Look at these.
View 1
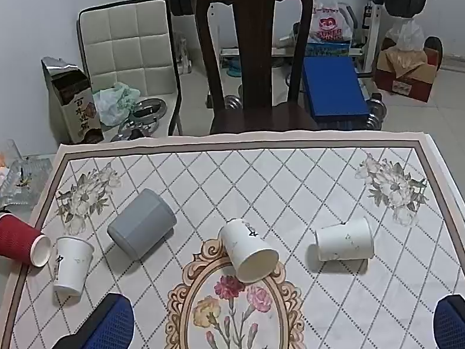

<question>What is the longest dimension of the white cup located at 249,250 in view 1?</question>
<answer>0.106 meters</answer>
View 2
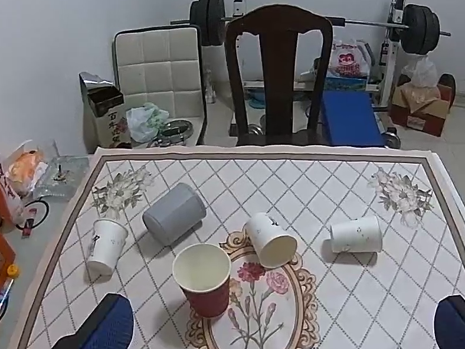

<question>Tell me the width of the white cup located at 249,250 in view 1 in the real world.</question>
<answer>0.061 meters</answer>
